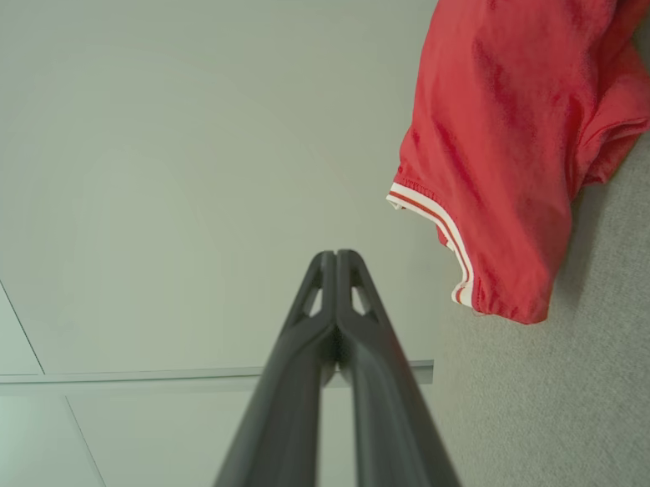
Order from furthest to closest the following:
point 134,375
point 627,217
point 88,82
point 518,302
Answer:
point 134,375, point 88,82, point 518,302, point 627,217

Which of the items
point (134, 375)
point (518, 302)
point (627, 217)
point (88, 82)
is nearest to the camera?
point (627, 217)

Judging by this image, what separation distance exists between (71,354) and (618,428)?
66.8 centimetres

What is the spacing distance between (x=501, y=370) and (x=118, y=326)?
52.3 centimetres

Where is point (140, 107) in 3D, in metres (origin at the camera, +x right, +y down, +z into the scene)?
(-0.206, -0.153, 0.456)

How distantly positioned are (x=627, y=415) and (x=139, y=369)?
2.014 ft

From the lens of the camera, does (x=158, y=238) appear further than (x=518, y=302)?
Yes

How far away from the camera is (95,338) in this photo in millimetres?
595

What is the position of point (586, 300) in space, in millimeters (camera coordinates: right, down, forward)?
(109, 24, 172)

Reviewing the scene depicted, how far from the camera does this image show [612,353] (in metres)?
0.16

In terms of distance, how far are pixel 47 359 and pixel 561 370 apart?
2.230 feet

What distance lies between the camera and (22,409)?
653 mm

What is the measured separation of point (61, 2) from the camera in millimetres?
413

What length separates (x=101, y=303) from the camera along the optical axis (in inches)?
22.43

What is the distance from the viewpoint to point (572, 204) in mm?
174

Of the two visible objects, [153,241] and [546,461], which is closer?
[546,461]

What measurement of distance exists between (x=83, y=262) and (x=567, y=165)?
0.56 metres

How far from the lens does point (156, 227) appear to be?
0.52 m

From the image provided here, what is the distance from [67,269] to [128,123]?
8.89 inches

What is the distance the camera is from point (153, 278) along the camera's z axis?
55.0 centimetres

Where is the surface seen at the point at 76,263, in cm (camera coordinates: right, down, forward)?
(-32.9, 2.7, 54.4)

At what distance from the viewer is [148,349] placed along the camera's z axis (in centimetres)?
60.1
